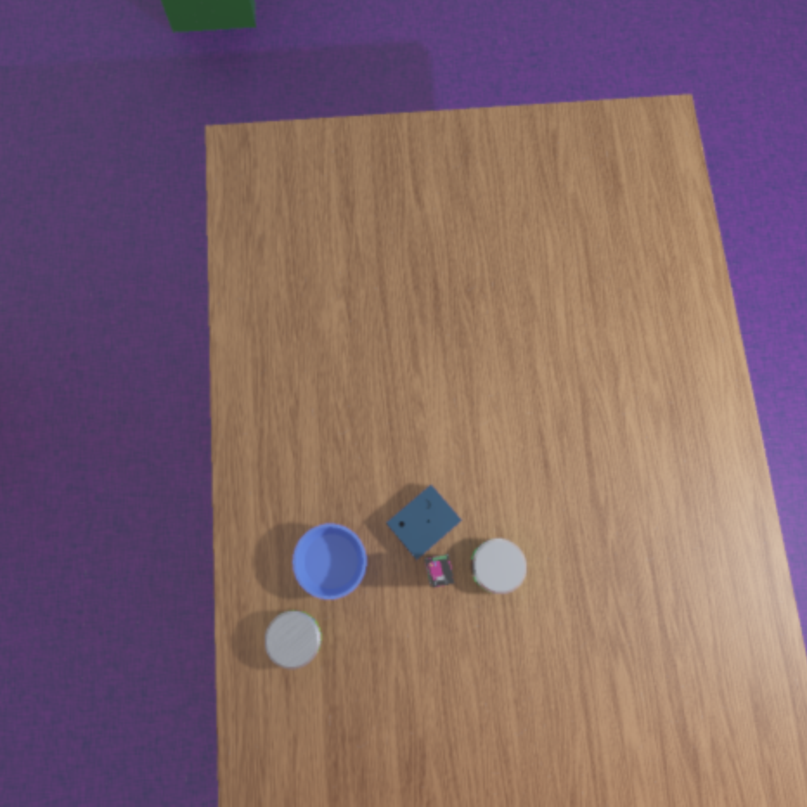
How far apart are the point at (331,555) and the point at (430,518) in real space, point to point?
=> 0.170 metres
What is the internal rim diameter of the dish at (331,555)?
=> 0.106 metres
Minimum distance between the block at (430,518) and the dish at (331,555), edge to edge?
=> 0.051 metres
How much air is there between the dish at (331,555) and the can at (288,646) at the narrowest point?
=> 0.031 metres
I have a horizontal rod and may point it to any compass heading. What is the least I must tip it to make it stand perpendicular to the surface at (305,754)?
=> 90 deg
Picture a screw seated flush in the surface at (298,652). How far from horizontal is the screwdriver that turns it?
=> 89 deg
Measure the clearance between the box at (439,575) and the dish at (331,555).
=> 0.093 metres
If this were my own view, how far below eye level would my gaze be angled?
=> 77 deg
